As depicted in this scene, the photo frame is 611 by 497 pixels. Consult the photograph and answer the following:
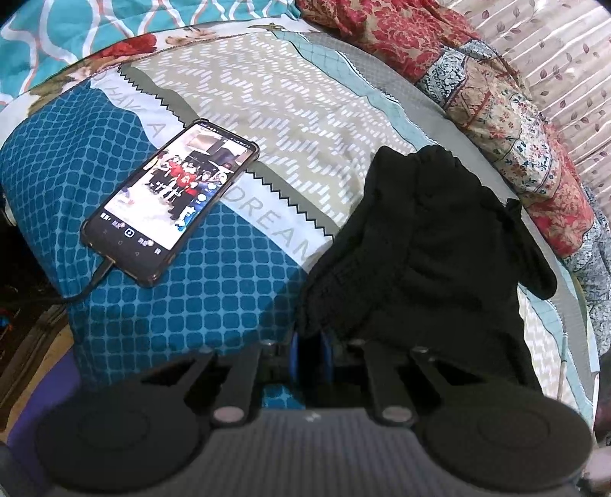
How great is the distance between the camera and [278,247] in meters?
0.212

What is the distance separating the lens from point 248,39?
0.336 m

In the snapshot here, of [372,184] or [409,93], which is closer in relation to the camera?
[372,184]

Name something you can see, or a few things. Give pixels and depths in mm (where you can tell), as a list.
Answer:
- patterned bedspread (267,96): 287 mm
- phone (172,207): 186 mm
- black pants (432,268)
- cable (88,287)

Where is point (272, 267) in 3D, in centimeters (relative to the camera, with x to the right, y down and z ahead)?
(-2.9, 0.3, 20.2)

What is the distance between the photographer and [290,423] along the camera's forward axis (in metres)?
0.056

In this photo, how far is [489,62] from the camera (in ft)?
1.876

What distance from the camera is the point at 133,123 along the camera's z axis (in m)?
0.189

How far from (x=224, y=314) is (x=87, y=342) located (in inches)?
3.81

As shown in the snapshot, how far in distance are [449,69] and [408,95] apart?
0.144 meters

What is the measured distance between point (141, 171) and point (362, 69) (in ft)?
1.466

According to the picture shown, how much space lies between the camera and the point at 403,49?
1.534 feet

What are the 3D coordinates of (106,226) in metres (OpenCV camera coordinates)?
(-0.143, -0.026, 0.158)

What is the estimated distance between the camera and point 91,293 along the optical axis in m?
0.143

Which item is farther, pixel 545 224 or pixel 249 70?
pixel 545 224

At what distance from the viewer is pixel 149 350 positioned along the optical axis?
5.88 inches

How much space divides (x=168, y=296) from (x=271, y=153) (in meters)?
0.161

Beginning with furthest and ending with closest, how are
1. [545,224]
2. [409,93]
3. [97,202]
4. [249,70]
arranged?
[545,224] > [409,93] > [249,70] > [97,202]
